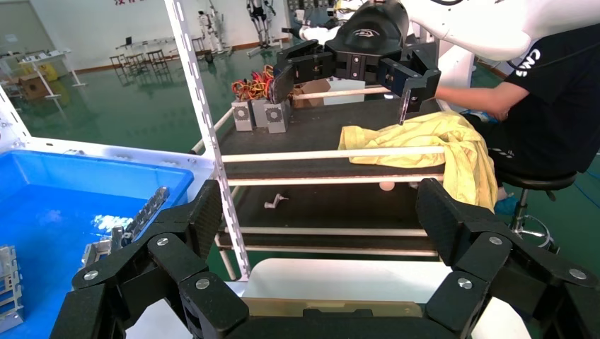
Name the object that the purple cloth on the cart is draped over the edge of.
The cloth is yellow, and it hangs over the edge of the dark shelved cart.

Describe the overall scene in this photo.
A wrist or gripper camera looks out over a workshop or lab with a green floor, with black gripper fingers at the bottom edge. In the middle is a dark shelved cart holding grey power-supply-like units with colourful wires and a draped cloth, with a white and black robot arm above it. A blue bin is on the left, and a person in dark clothing sits on a stool at the right.

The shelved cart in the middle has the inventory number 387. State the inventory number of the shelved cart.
The shelved cart's inventory number is 387.

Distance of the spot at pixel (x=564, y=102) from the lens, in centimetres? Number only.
103.0

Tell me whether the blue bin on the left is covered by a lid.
No, the blue bin is open.

